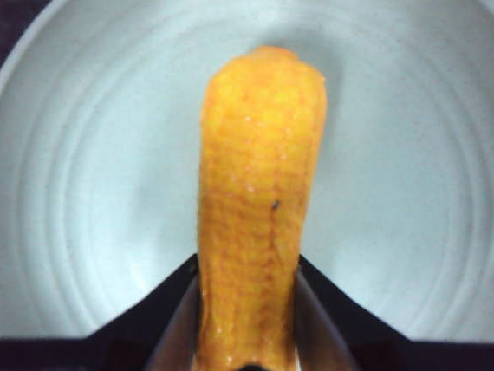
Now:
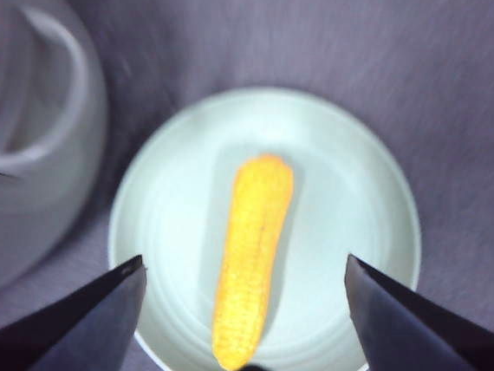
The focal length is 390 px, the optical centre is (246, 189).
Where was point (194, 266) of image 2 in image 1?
[147, 264]
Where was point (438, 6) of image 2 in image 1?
out of view
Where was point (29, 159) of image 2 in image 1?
out of view
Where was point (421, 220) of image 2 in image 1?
out of view
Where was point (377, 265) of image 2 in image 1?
[470, 270]
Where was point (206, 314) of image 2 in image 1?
hidden
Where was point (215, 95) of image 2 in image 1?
out of view
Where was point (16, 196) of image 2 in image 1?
out of view
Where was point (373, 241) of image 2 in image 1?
[470, 228]
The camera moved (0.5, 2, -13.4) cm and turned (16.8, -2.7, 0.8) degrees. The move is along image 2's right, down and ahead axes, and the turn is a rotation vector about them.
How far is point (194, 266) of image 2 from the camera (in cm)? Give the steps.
In image 1: (147, 264)
Lens distortion: small
Corrected for the turn = (147, 264) rotated by (-16.8, 2.7, -0.8) degrees = (159, 393)
Disparity in y = 393 − 266 = 127 px
Pixels from centre = 393 − 189 = 204 px
Depth = (focal length × move down − pixels from centre × move ahead) / disparity = (390 × 2 − 204 × (-13.4)) / 127 = (780 − (-2733.6)) / 127 = 3513.6 / 127 = 27.7 cm
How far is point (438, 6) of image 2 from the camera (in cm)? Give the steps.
In image 1: out of view, so can't triangulate
Estimated depth ≈ 30.4 cm
